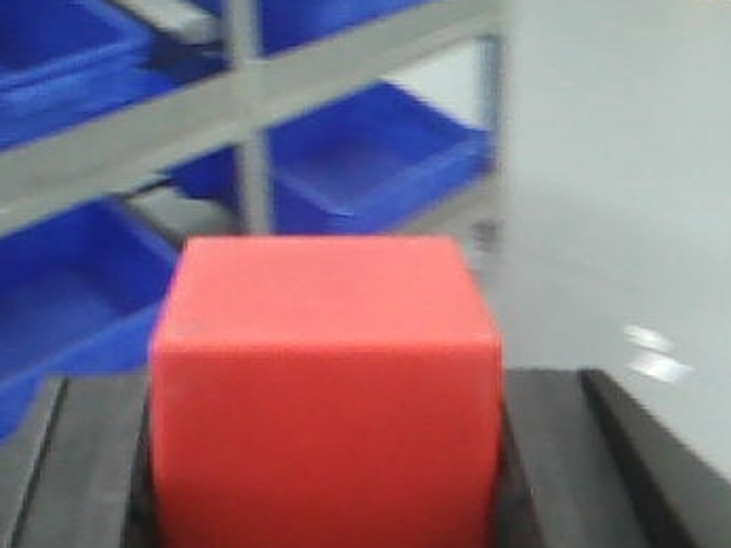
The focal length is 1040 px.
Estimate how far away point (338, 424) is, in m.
0.095
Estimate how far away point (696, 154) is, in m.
2.575
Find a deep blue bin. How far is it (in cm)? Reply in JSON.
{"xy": [365, 163], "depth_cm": 195.5}
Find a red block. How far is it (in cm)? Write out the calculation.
Pixel: (327, 369)
Edges: (152, 442), (498, 442)
Apparent size = 498 - 152 = 346 px
Actual size ≈ 3.2 cm
Depth = focal length * actual size / apparent size = 1040 * 3.2 / 346 = 9.6 cm
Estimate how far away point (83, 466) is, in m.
0.094
